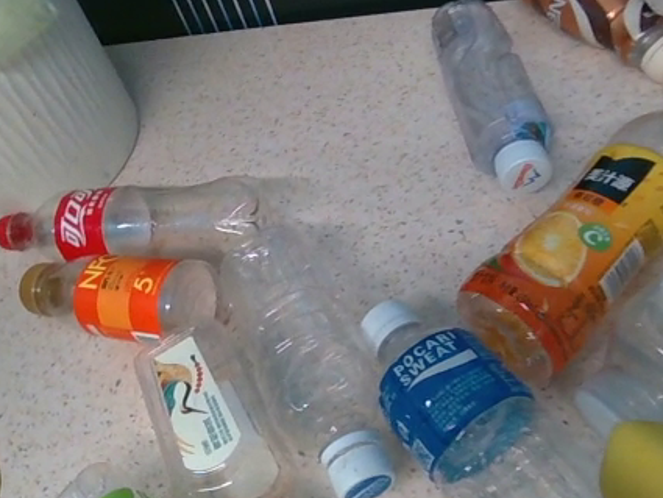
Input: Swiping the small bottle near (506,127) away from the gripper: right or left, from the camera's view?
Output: right
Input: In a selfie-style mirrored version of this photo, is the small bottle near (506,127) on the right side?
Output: no
